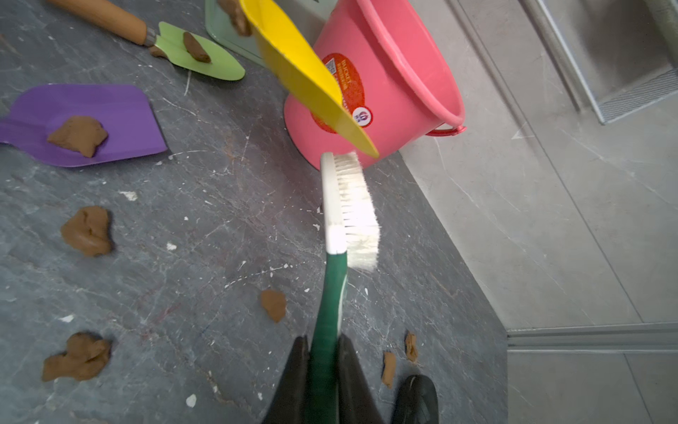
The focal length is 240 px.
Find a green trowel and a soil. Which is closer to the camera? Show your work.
Green trowel: pixel (222, 66), depth: about 30.9 cm
Soil: pixel (87, 230), depth: about 16.8 cm
Depths: 16.8 < 30.9
Closer: soil
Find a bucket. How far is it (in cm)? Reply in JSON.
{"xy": [403, 73], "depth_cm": 20.9}
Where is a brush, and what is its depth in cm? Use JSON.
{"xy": [333, 234], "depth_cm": 11.0}
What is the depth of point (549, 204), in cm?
48.5
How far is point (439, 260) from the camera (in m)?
0.512
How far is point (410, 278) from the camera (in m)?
0.419
